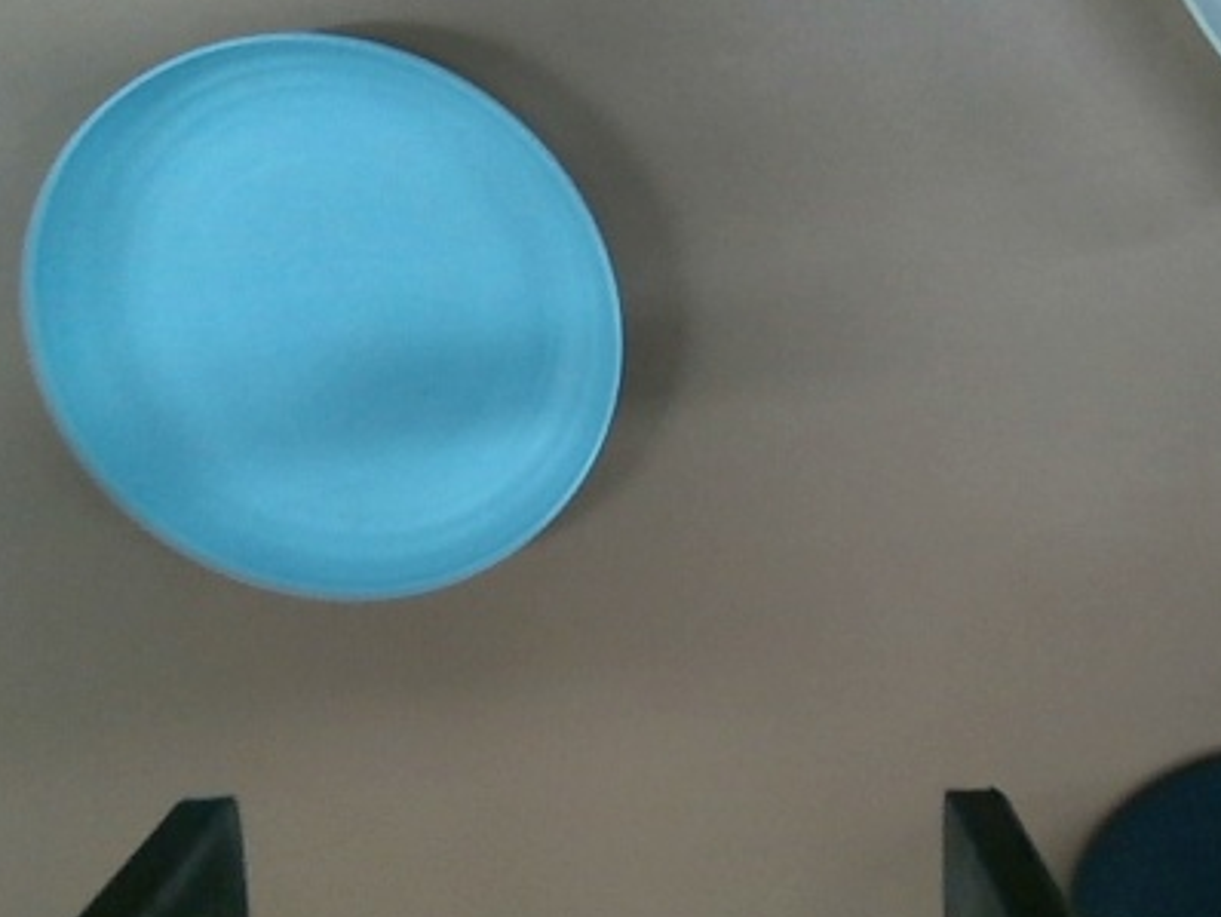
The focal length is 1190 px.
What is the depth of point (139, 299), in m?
0.41
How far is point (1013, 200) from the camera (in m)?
0.40
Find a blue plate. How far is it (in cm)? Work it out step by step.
Position in the image: (323, 308)
Endpoints: (26, 315), (618, 315)
Span in pixels = 618 - 26 = 592 px
Actual span ≈ 20.0 cm
Depth = focal length · actual span / span in pixels = 1190 · 20.0 / 592 = 40.2 cm
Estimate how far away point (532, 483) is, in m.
0.43
